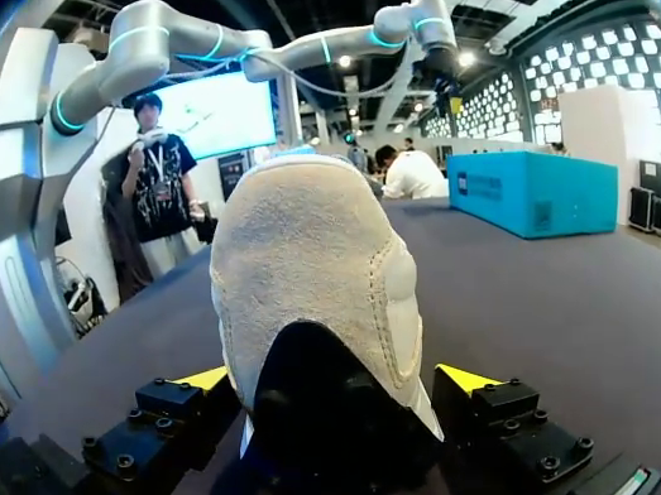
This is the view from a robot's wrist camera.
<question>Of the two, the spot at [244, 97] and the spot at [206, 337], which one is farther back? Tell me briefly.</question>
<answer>It's the spot at [244, 97].</answer>
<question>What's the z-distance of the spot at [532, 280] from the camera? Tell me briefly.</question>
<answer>I'd estimate 8.6 inches.</answer>
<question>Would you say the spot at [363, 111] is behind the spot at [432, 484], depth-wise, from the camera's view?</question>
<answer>Yes</answer>
